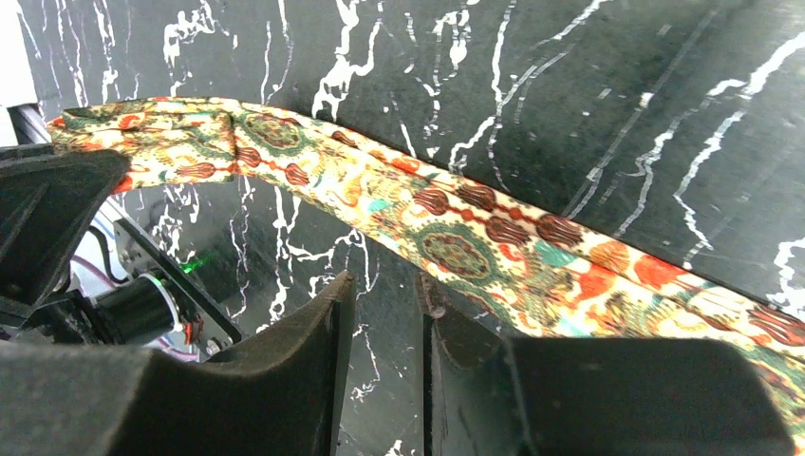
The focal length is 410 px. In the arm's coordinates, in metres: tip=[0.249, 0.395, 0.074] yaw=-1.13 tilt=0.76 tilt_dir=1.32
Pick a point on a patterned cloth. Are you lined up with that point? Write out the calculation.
Patterned cloth: pixel (563, 280)
Going straight down, the gripper lands at: (443, 239)
Offset right in the picture ≈ 0.052 m
Offset up in the picture ≈ -0.004 m
Picture right, in the arm's axes = (cos(yaw), sin(yaw)) = (cos(-1.13), sin(-1.13)) = (0.427, -0.904)
Picture up, in the arm's axes = (-sin(yaw), cos(yaw)) = (0.904, 0.427)
Move = offset right × picture right + offset up × picture up = 0.052 × (0.427, -0.904) + (-0.004) × (0.904, 0.427) = (0.019, -0.049) m
New position = tip + move = (0.249, 0.395) + (0.019, -0.049) = (0.268, 0.346) m
Length of the move = √(0.019² + (-0.049)²) = 0.053 m
Lined up (within 0.02 m)? 0.053 ≥ 0.02, so no
